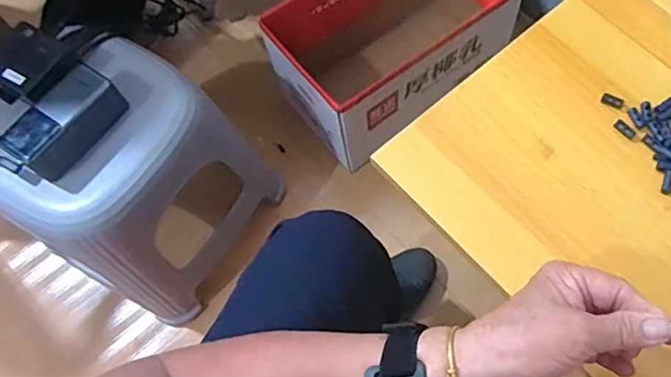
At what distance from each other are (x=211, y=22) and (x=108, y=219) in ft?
1.86

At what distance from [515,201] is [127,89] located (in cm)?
52.6

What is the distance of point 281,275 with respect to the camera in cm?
47.4

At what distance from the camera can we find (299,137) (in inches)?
40.72

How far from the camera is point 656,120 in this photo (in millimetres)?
422

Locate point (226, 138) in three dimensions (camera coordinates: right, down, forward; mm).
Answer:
(-137, -63, 774)

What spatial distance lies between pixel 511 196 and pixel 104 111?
0.52 m

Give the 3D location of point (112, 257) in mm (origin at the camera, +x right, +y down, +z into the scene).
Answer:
(-265, 87, 728)

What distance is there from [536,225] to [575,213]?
0.03m

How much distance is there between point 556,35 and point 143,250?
1.836 ft

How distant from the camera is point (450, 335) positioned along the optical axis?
0.989 feet

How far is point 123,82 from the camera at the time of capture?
74.7 cm

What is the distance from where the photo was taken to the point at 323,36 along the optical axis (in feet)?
3.12

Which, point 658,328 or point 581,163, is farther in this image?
point 581,163

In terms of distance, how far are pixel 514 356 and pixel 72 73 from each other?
606 millimetres

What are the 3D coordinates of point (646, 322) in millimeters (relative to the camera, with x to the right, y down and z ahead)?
(167, 72, 273)

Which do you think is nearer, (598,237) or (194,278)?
(598,237)

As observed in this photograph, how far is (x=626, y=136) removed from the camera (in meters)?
0.42

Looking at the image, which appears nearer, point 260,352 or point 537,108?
point 260,352

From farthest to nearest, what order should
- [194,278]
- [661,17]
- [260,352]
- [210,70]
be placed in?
[210,70], [194,278], [661,17], [260,352]

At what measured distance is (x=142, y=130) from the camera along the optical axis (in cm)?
70.6

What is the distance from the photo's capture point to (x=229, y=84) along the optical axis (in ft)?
3.59

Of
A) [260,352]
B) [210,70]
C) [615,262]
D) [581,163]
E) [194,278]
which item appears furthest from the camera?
[210,70]
